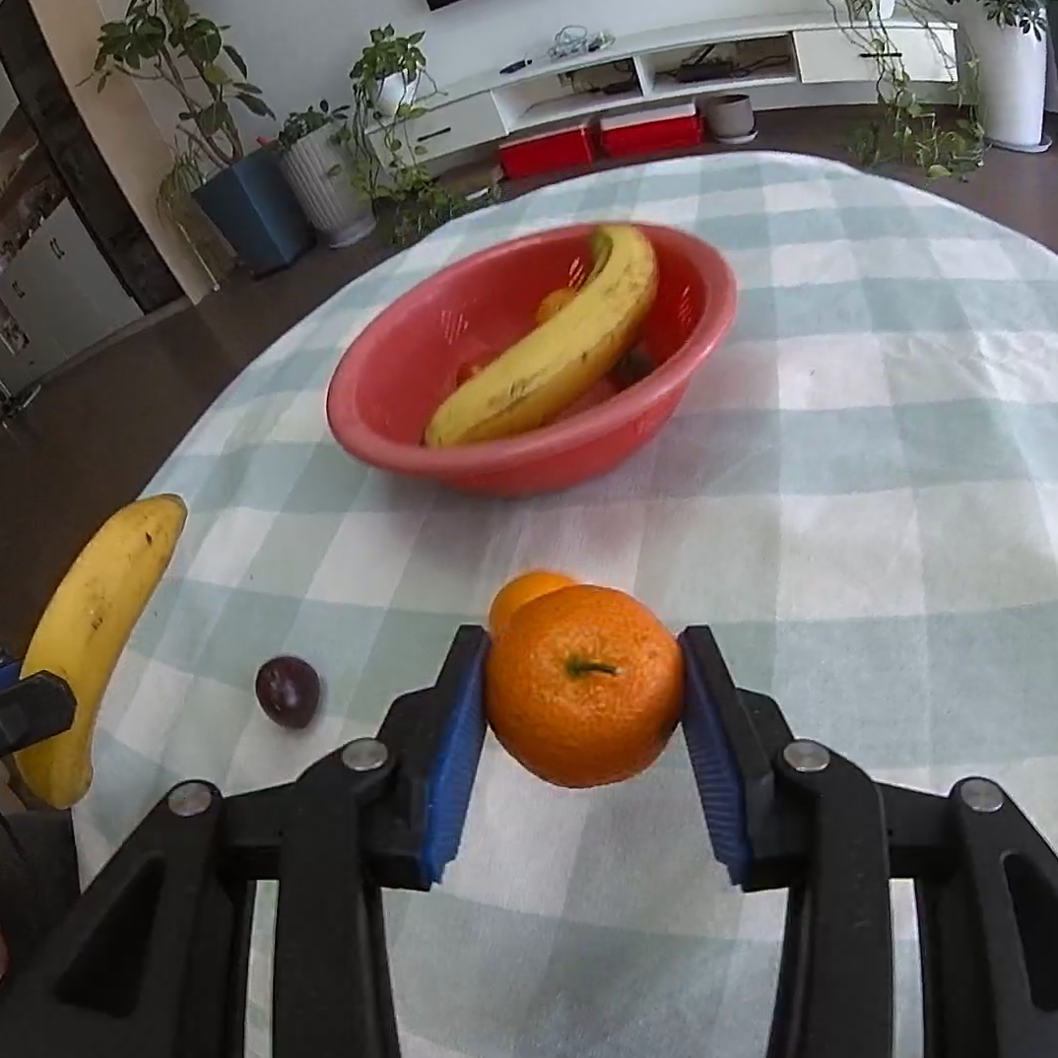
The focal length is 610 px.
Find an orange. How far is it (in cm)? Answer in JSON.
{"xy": [587, 670], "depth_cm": 10.1}
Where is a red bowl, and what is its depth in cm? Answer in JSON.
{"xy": [467, 310], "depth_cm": 33.6}
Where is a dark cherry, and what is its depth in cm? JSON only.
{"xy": [286, 684], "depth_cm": 21.1}
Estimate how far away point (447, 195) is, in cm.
198.0
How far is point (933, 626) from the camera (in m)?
0.174
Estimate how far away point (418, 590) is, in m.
0.252
